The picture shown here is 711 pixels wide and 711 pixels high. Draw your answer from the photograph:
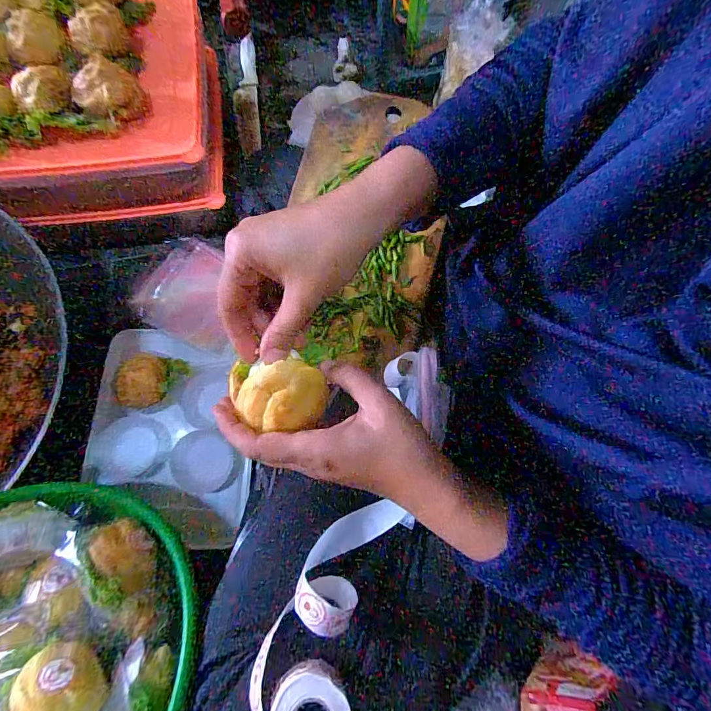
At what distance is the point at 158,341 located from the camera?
51.2cm

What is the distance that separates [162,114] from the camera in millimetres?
440

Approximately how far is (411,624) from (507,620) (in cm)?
7.2

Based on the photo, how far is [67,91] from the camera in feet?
1.299

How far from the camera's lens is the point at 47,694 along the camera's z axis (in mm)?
296

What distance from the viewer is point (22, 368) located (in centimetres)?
46.3

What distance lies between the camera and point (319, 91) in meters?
0.597

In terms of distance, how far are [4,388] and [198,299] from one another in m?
0.235

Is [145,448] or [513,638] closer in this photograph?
[513,638]

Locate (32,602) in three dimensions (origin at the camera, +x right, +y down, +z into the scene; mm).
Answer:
(-273, 206, 350)

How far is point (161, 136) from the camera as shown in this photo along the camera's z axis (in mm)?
433

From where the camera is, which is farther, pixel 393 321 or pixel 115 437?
pixel 115 437

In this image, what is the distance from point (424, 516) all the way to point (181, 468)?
329 millimetres

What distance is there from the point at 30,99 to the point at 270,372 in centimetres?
43.1

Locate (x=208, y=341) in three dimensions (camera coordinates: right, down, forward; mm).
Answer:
(-196, -21, 526)

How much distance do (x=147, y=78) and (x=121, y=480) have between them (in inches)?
18.41

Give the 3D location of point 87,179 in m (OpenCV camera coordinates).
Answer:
(-0.306, -0.201, 0.433)

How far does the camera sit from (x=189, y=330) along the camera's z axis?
0.527m

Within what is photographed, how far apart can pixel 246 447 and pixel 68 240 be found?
1.442 feet

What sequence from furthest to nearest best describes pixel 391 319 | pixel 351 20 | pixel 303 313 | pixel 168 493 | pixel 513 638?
pixel 351 20
pixel 168 493
pixel 391 319
pixel 513 638
pixel 303 313

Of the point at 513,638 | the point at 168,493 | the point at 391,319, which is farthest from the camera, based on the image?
the point at 168,493

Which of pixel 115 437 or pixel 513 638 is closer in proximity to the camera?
pixel 513 638

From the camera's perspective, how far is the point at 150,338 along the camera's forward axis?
51.3cm
